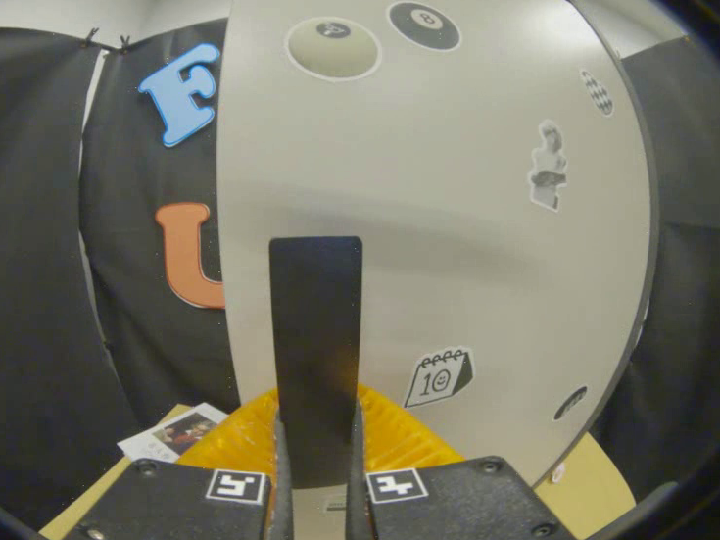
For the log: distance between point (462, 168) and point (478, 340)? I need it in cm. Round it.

About 12 cm.

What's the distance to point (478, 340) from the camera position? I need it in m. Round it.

About 0.19 m.

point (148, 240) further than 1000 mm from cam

No.

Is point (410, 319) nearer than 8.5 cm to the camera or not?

No.

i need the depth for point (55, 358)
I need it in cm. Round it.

About 58 cm.

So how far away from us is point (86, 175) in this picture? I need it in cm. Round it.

About 73 cm.

